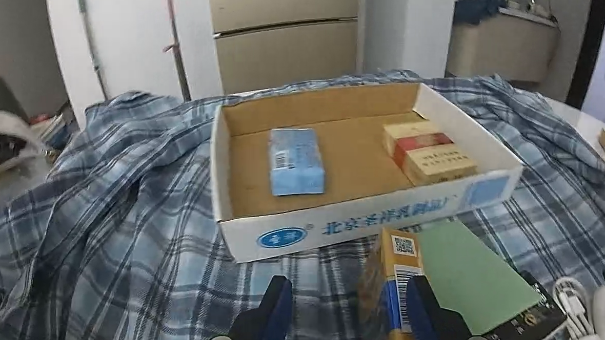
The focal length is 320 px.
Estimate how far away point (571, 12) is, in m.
1.327
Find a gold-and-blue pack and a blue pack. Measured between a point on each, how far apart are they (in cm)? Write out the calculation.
Gold-and-blue pack: at (396, 318), depth ≈ 11.5 cm
Blue pack: at (296, 162), depth ≈ 24.7 cm
Gap in the image plane ≈ 9.7 cm
Depth gap = 24.7 - 11.5 = 13.2 cm
Total distance = √(gap in the image plane² + depth gap²) = √(9.7² + 13.2²) = 16.4 cm
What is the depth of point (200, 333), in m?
0.158
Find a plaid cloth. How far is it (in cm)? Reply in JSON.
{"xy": [119, 267], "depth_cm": 19.2}
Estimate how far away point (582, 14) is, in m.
1.266
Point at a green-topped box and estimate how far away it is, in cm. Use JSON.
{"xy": [473, 282], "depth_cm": 17.6}
